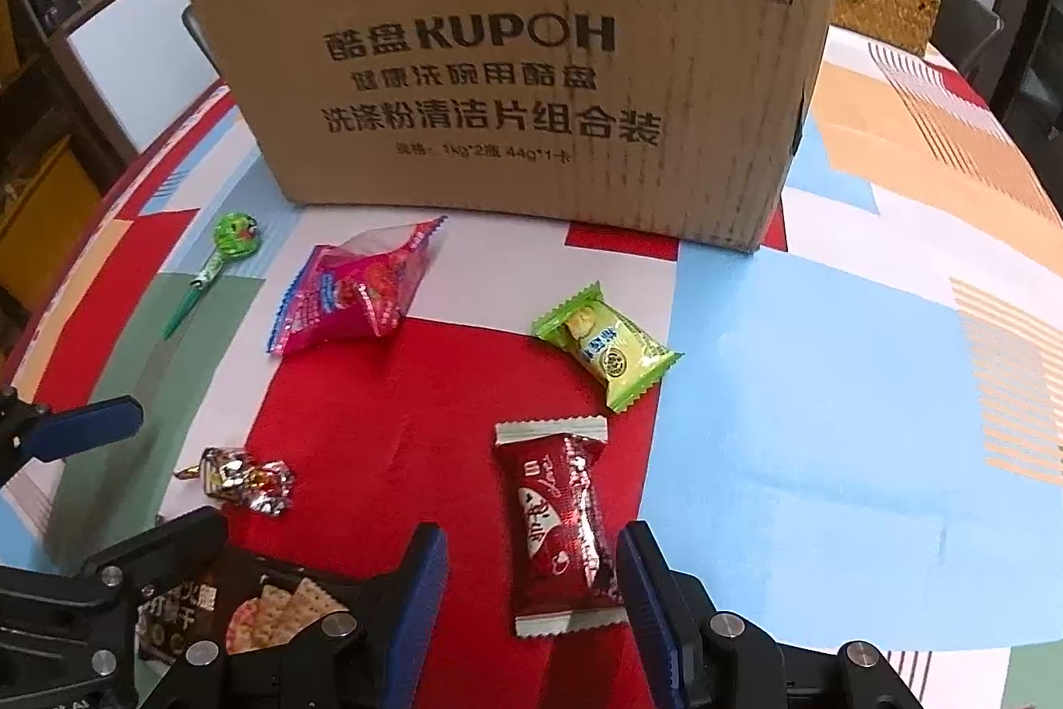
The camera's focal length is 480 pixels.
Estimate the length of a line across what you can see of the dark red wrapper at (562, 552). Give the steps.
Actual span ≈ 6.2 cm
Endpoints: (549, 420), (570, 633)
Span in pixels = √((570 − 549)² + (633 − 420)²) = 214 px
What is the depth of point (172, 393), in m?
0.18
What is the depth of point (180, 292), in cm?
21.1
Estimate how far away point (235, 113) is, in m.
0.31
